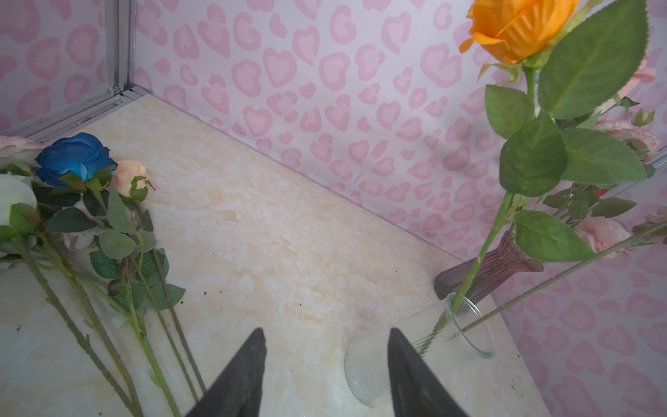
With image x growing to the right, if the target is the blue rose at pixel (77,154) and the gripper is at the orange rose at pixel (515,26), is the error (target x minus gripper x) positive or negative?
negative
If we cropped this photo down to only its right half, would the blue rose at pixel (77,154) still be in it?
no
To move the orange rose at pixel (515,26) away from the middle of the image, do I slide it right or left?
right
